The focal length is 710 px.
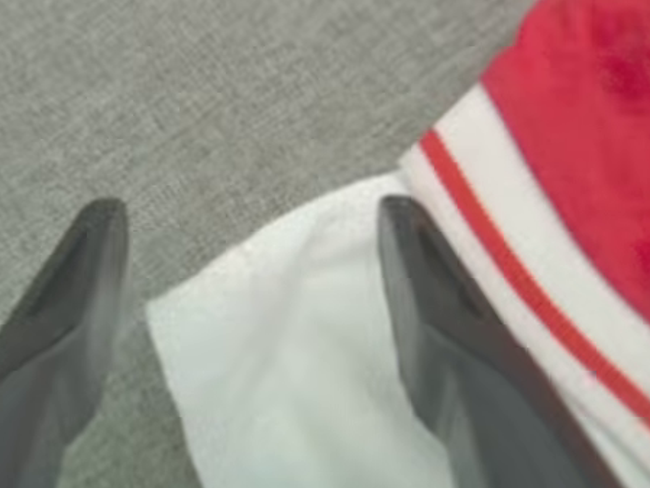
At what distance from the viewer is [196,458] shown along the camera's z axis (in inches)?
4.62

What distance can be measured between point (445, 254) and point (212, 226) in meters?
0.047

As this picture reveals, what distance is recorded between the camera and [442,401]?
0.086 meters

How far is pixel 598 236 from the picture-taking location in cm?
11.1

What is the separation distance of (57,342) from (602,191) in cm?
8.1

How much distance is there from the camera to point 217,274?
122 millimetres

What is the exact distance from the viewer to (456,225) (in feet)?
0.376

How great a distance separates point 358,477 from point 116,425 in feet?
0.135

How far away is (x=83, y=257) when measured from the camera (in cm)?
8.9

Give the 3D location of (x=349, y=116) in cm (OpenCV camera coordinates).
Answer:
(0.4, -2.3, 12.9)

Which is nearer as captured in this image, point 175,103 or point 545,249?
point 545,249

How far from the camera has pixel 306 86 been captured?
132 mm

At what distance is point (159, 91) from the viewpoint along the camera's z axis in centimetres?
13.4

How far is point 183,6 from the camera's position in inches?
5.47

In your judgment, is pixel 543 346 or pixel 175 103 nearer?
pixel 543 346

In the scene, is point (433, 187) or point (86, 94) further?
point (86, 94)

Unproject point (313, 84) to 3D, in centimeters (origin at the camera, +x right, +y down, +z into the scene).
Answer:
(-0.2, -3.0, 13.1)

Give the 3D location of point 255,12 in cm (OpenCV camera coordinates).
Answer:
(-1.4, -4.6, 13.7)

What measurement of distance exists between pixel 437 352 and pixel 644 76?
59mm

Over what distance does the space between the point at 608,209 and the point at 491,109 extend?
0.023 m
